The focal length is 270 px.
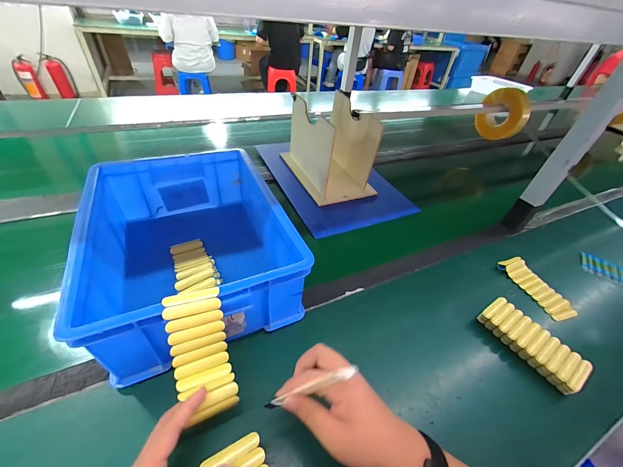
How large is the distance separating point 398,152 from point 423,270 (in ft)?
2.074

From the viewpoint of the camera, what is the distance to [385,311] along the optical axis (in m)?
0.517

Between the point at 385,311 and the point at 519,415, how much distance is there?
0.246m

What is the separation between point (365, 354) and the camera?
0.457m

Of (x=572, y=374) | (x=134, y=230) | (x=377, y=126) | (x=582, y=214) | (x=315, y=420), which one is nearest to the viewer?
(x=315, y=420)

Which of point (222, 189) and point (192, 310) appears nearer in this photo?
point (192, 310)

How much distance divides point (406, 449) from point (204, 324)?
0.255 metres

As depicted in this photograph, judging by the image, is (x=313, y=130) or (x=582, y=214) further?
(x=582, y=214)

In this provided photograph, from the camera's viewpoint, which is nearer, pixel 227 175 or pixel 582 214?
pixel 227 175

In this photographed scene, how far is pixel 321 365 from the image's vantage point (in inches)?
12.21

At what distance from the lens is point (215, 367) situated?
1.122 feet

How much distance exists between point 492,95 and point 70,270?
1.441m

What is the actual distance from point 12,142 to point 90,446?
1.111m

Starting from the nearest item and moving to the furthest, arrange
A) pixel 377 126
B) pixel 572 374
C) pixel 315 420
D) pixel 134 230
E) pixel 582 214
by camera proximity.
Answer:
pixel 315 420
pixel 572 374
pixel 134 230
pixel 377 126
pixel 582 214

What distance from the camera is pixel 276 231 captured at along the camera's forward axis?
477 mm

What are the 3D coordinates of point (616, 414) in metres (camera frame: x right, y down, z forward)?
(0.470, 0.278, 0.415)

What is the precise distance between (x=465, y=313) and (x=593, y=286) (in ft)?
1.574

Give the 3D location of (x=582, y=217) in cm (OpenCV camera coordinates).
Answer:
(90.7, -5.3, 90.1)

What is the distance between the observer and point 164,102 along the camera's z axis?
141.0cm

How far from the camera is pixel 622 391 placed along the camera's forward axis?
0.435 meters

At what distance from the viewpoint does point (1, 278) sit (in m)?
1.595

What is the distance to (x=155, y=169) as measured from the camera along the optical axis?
1.910 ft

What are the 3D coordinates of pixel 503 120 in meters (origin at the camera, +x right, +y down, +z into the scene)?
(0.763, -0.452, 1.071)
